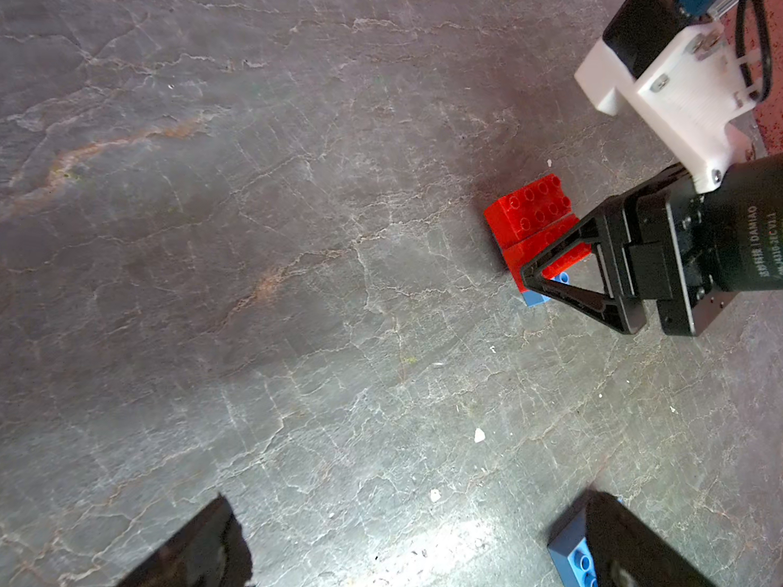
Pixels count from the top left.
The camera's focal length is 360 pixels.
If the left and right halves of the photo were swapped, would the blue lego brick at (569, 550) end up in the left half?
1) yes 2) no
1) yes
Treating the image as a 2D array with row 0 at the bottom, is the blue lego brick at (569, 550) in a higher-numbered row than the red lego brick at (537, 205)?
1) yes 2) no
2) no
